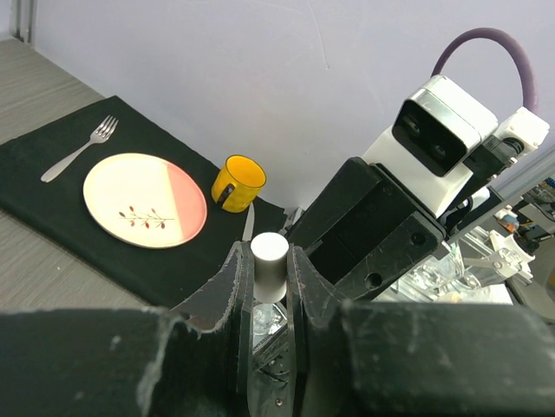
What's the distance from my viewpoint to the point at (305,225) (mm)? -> Roughly 198 mm from the viewpoint.
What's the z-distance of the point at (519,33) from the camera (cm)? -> Approximately 52.3 cm.
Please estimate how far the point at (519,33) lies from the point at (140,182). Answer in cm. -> Around 66.8 cm, point to point.
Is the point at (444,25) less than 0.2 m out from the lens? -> No
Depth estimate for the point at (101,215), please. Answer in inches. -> The camera is 20.8 in from the point at (101,215).
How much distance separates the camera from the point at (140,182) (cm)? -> Depth: 60.9 cm.
